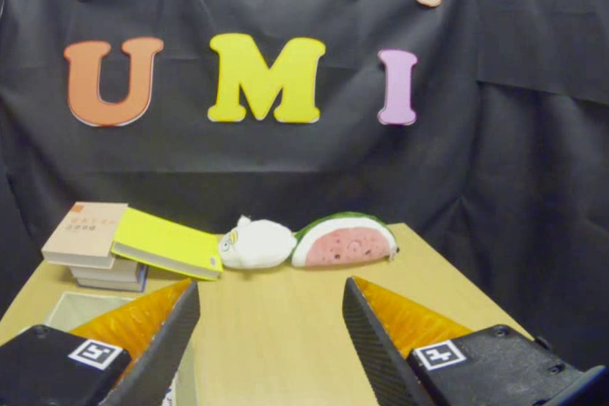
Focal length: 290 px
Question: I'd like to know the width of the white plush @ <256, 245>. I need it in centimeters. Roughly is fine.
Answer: Just about 17 cm.

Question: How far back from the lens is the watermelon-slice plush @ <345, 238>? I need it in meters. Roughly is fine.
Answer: It's 0.67 m away.

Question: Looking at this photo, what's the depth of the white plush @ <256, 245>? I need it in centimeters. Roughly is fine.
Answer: That's 63 cm.

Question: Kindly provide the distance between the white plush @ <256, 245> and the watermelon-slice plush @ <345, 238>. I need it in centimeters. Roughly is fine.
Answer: About 21 cm.

